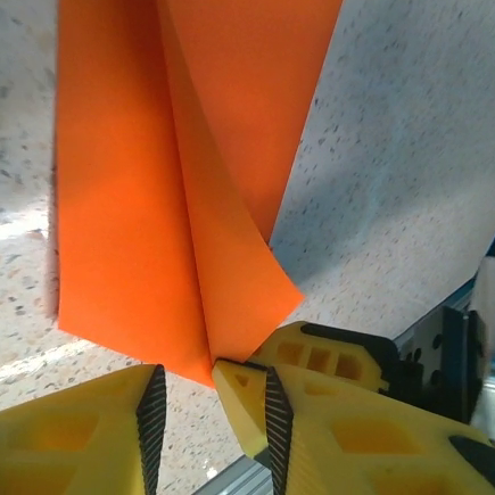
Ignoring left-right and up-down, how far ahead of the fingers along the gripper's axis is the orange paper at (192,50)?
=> 6.5cm
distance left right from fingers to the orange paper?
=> 0.7cm left
